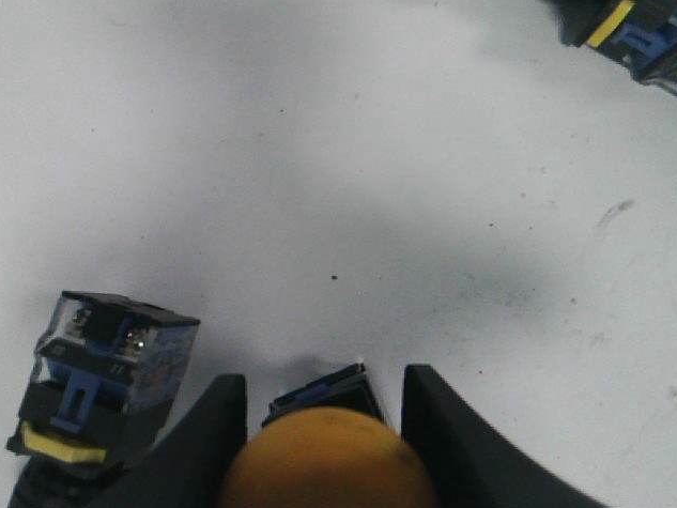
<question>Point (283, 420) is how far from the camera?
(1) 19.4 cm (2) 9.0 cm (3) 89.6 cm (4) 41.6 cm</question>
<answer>2</answer>
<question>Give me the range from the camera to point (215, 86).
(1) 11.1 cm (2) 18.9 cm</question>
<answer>2</answer>
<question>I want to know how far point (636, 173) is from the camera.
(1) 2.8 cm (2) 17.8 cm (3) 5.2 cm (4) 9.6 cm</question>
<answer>2</answer>
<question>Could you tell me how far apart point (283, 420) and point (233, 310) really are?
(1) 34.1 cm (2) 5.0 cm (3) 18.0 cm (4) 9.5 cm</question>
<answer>4</answer>
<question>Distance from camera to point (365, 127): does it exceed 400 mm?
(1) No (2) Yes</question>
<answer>1</answer>
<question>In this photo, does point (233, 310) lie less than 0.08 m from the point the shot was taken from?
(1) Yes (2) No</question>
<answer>2</answer>
